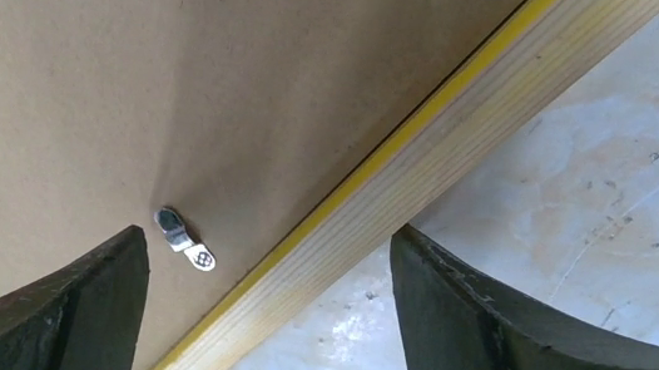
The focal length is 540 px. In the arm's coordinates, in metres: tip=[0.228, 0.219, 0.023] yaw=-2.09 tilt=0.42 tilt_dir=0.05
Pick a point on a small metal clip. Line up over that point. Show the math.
Small metal clip: pixel (184, 245)
Spot straight below the gripper: (275, 221)
Offset right in the picture ≈ -0.028 m
Offset up in the picture ≈ -0.013 m
Picture right, in the arm's axes = (cos(yaw), sin(yaw)) = (cos(-2.09), sin(-2.09)) = (-0.496, -0.868)
Picture up, in the arm's axes = (-sin(yaw), cos(yaw)) = (0.868, -0.496)
Move = offset right · picture right + offset up · picture up = -0.028 · (-0.496, -0.868) + (-0.013) · (0.868, -0.496) = (0.003, 0.031) m
New position = tip + move = (0.228, 0.219) + (0.003, 0.031) = (0.231, 0.250) m
Distance to move = √(0.003² + 0.031²) = 0.031 m
Lined up already (within 0.02 m)? 0.031 ≥ 0.02, so no
